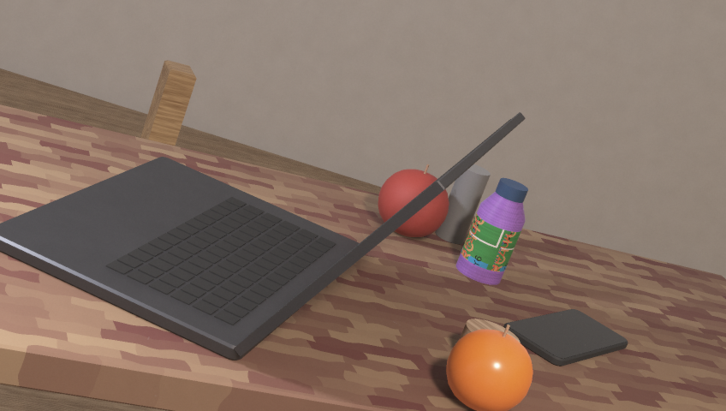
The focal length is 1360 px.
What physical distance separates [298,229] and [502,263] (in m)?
0.216

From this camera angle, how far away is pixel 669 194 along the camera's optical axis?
4687 millimetres

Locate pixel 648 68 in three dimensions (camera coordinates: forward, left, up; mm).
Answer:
(4526, -948, 456)

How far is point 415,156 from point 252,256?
3409 mm

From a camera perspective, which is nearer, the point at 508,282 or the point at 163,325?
the point at 163,325

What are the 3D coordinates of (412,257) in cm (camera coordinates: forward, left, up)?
(135.8, -4.9, -5.2)

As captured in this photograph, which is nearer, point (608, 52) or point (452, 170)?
point (452, 170)

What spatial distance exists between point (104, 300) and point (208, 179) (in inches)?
12.63

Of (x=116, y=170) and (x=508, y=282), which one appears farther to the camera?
(x=508, y=282)

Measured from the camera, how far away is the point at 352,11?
14.382ft

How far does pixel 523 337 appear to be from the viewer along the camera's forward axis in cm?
123.6

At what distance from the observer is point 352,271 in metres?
1.262

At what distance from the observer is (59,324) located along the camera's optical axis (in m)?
0.963

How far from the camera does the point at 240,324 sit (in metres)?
1.040

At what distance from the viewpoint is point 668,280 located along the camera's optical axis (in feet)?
5.232

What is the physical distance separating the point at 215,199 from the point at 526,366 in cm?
37.1

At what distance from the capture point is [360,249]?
95.5 cm
